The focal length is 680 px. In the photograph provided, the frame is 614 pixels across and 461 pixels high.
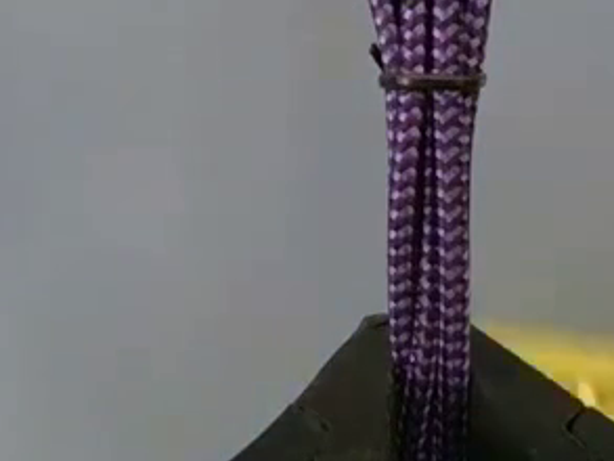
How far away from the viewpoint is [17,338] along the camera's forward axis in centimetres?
25.4

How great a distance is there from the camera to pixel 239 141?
238 millimetres

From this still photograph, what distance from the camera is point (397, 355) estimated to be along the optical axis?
0.289ft

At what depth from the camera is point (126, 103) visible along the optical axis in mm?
242

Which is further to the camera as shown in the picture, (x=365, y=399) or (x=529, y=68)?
(x=529, y=68)

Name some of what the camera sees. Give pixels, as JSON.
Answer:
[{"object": "purple USB-C cable", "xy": [430, 97]}]

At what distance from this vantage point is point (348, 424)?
70mm

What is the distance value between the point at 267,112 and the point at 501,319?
10.9 cm

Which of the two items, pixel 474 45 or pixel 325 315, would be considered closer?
pixel 474 45

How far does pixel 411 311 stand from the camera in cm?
8.6

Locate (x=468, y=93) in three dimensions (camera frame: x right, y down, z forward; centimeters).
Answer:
(2.0, -1.7, 8.2)

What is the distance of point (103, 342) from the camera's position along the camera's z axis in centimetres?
25.1

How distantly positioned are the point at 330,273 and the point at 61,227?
0.319 feet

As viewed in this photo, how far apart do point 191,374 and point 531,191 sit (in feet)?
0.447

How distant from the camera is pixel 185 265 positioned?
0.244 m

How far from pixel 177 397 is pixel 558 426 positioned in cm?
19.9

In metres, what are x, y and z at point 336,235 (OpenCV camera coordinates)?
(0.011, 0.002, 0.237)
